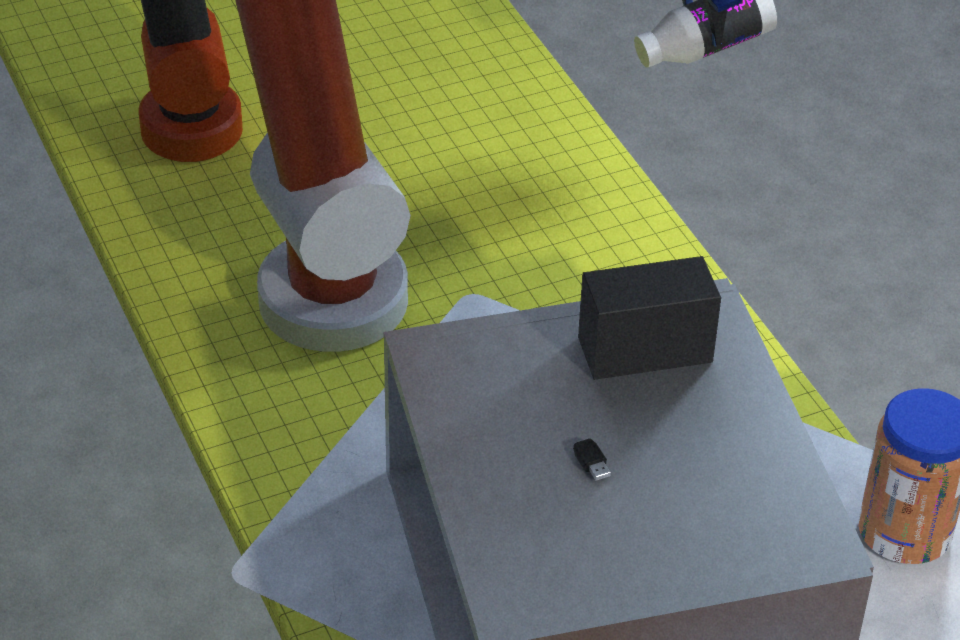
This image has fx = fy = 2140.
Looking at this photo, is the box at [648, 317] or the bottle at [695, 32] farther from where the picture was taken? bottle
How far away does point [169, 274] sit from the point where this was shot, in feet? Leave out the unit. 6.5
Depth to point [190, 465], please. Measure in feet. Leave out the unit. 9.9
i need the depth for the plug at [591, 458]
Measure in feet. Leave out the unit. 5.2
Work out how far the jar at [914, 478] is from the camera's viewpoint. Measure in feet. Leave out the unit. 5.4
